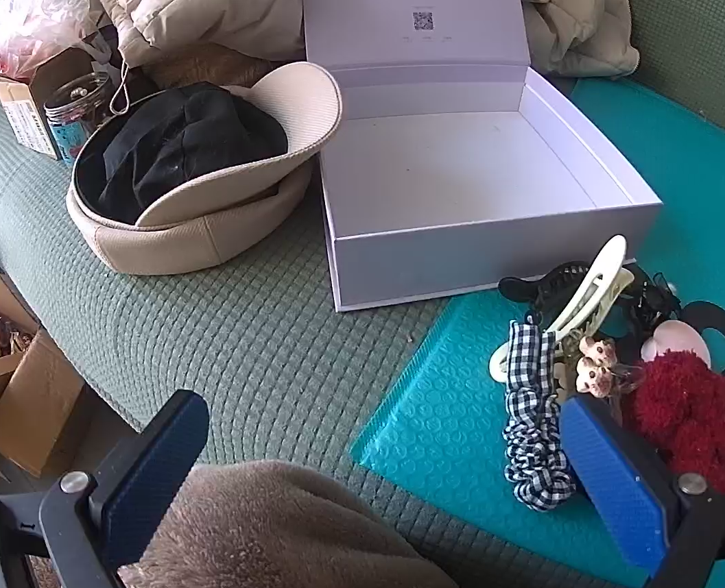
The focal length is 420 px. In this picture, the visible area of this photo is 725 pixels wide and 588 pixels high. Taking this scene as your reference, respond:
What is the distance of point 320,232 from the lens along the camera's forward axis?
335 millimetres

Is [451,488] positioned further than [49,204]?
No

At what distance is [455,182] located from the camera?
0.37 m

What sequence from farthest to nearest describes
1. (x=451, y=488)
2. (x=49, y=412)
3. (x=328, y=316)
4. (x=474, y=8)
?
(x=49, y=412) > (x=474, y=8) > (x=328, y=316) > (x=451, y=488)

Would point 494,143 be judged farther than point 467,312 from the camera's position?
Yes

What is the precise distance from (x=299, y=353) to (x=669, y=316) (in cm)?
27.1

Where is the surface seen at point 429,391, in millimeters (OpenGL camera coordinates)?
(40, -60, -251)

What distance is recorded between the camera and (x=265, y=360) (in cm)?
27.0

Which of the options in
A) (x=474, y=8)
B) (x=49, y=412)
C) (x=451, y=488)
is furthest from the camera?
(x=49, y=412)

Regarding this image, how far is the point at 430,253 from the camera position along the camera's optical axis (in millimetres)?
260

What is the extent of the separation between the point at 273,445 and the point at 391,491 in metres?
0.08

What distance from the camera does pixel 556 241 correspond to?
27.2cm

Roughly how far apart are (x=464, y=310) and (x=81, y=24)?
51.4 centimetres

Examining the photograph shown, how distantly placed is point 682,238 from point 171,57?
1.994ft

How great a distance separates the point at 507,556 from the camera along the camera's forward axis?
0.637 feet

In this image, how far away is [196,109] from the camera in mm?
310

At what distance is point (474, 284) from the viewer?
0.29 meters

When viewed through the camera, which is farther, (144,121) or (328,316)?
(144,121)

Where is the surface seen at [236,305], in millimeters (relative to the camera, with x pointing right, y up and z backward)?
(-90, -9, -294)

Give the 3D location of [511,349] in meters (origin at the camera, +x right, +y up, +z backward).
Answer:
(0.083, -0.032, -0.227)

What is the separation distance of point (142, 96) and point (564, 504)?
555 millimetres

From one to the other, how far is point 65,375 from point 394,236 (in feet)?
1.92

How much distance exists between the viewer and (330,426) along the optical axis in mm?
247
